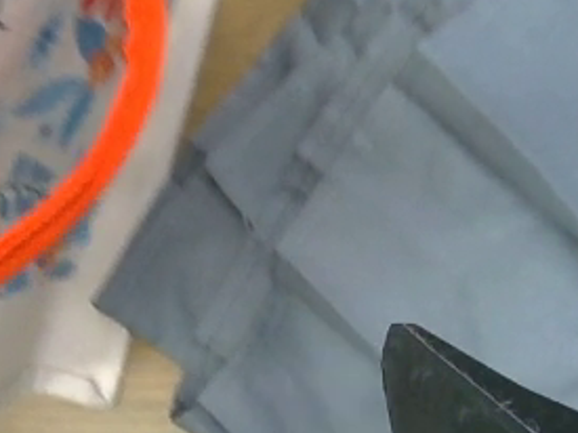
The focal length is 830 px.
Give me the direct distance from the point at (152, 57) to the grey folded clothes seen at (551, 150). Roughly 13.3 centimetres.
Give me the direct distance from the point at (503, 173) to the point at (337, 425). Roughly 11.4 centimetres.
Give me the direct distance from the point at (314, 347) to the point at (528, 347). Roughly 8.2 centimetres.
